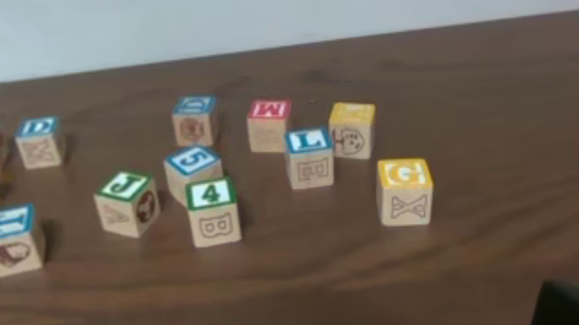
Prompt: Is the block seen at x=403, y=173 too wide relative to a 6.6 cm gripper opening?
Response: No

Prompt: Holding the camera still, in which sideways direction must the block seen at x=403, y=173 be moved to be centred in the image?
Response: Left

